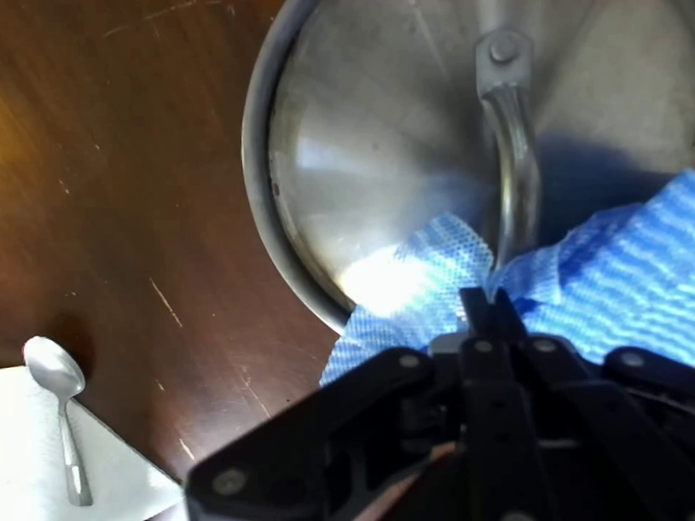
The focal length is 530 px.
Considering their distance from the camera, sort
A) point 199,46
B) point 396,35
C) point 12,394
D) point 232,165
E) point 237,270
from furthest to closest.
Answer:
1. point 12,394
2. point 237,270
3. point 232,165
4. point 199,46
5. point 396,35

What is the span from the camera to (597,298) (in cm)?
16.1

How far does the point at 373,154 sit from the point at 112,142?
0.161 m

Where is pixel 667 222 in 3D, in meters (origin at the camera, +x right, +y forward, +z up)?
(0.098, 0.156, 0.012)

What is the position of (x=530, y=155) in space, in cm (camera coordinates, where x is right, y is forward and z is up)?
(5.9, 16.7, 3.4)

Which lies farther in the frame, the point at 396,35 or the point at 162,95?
the point at 162,95

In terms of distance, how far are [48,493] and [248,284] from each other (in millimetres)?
229

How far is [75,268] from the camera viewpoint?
32.6 centimetres

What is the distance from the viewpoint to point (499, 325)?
13.7 centimetres

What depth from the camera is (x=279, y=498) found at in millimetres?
87

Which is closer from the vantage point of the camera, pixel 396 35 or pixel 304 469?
pixel 304 469

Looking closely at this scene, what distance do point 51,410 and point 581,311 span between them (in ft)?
1.145

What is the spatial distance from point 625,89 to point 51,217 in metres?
0.297

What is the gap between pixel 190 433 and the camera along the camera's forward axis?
0.378m

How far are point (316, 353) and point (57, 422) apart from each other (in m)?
0.184

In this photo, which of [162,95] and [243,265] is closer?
[162,95]

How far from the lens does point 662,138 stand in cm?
18.7

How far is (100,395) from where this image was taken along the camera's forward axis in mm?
367

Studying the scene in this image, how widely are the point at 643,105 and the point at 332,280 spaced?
0.137 m

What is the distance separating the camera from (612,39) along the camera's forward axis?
0.174 m

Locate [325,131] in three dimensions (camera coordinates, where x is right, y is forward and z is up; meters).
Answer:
(-0.008, 0.205, 0.049)

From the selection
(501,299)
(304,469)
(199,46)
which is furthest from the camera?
(199,46)

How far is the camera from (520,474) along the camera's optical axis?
7.6 centimetres
